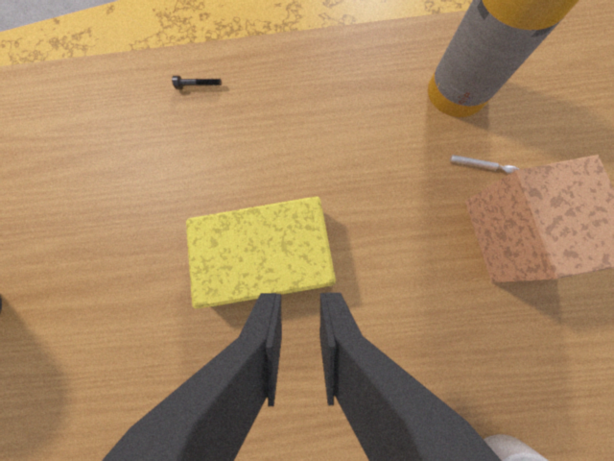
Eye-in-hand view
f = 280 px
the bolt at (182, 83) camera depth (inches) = 9.6
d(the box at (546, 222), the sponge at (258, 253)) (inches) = 6.7
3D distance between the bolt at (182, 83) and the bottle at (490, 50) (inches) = 9.2
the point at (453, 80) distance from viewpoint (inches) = 8.2
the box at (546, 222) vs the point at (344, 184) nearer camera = box at (546, 222)
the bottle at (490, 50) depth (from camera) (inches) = 6.9
